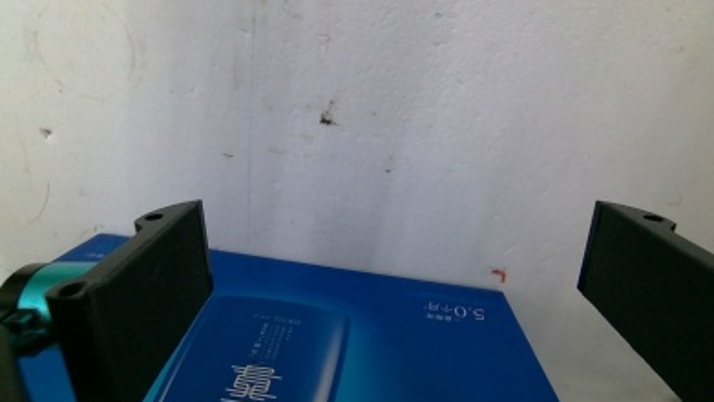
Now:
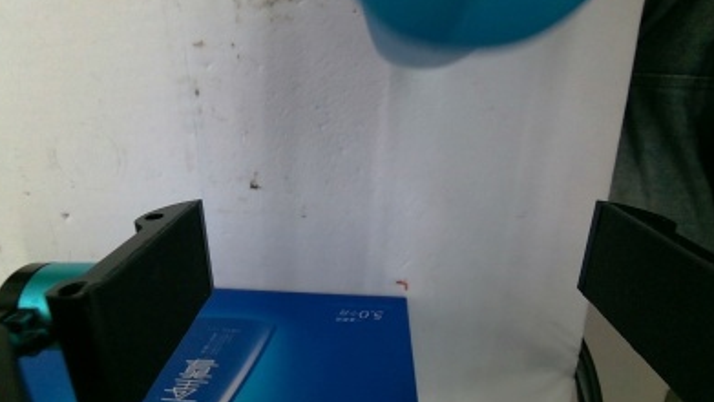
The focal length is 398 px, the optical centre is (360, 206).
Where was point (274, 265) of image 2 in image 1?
[336, 233]
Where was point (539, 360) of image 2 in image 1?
[643, 382]
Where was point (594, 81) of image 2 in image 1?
out of view
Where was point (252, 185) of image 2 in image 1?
[324, 119]
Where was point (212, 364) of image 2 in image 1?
[272, 375]
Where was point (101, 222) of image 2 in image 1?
[98, 147]
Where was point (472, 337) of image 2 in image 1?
[570, 347]
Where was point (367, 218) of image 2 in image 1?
[474, 183]
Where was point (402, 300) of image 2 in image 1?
[500, 295]
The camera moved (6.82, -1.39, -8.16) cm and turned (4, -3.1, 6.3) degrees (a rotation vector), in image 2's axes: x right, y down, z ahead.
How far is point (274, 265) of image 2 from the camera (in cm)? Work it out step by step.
In image 1: (336, 233)
Lens distortion: small
Corrected for the turn = (336, 233) rotated by (-4, 3.1, -6.3) degrees = (362, 262)
Shift in x = 362 - 274 = 88 px
Pixels from centre = 362 - 360 = 2 px
Depth = (focal length · move right - pixels from centre · move ahead) / shift = (398 · 6.82 - 2 · (-8.16)) / 88 = (2714.36 - (-16.32)) / 88 = 2730.68 / 88 = 31.0 cm
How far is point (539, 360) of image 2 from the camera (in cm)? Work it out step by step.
In image 1: (643, 382)
Lens distortion: small
Corrected for the turn = (643, 382) rotated by (-4, 3.1, -6.3) degrees = (708, 389)
Shift in x = 708 - 539 = 169 px
Pixels from centre = 708 - 360 = 348 px
Depth = (focal length · move right - pixels from centre · move ahead) / shift = (398 · 6.82 - 348 · (-8.16)) / 169 = (2714.36 - (-2839.68)) / 169 = 5554.04 / 169 = 32.9 cm
